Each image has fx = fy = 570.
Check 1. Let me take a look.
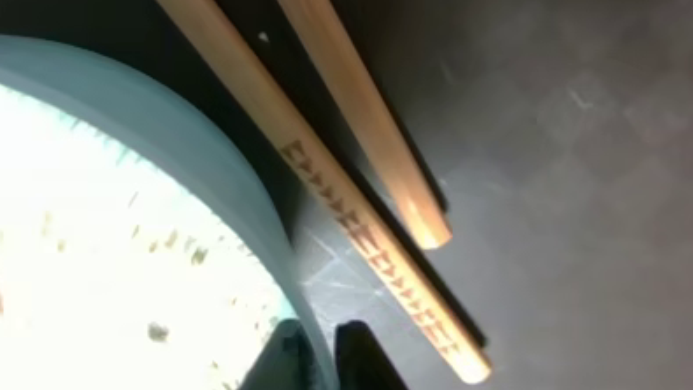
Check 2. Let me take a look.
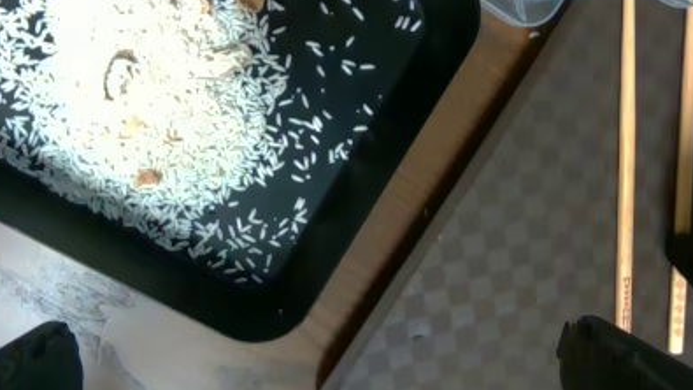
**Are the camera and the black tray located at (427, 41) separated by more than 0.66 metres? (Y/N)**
N.

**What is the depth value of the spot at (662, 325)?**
0.346 metres.

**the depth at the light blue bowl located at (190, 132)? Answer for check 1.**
0.096 metres.

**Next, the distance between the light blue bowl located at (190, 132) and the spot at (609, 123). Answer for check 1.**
0.078 metres.

